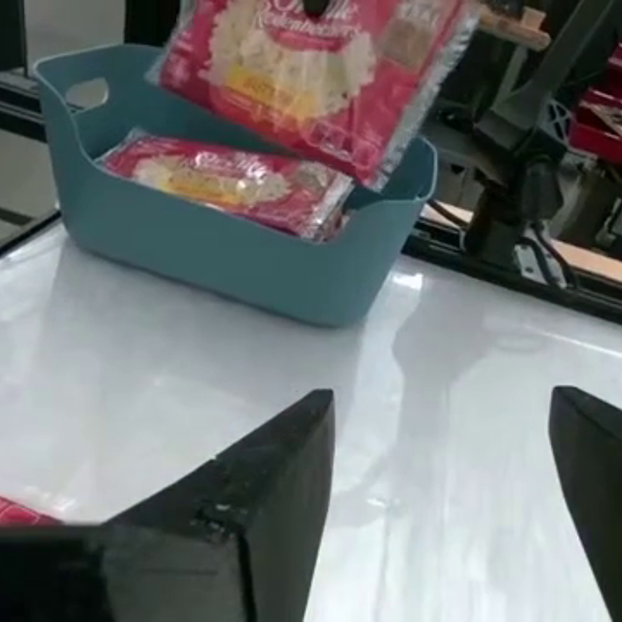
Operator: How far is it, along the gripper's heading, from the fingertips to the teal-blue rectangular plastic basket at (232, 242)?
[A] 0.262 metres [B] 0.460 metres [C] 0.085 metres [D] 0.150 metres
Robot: A
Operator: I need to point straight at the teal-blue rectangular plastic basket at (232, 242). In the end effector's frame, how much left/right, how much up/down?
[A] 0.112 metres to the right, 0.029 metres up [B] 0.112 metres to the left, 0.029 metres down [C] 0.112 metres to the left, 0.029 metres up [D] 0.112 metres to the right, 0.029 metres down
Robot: B
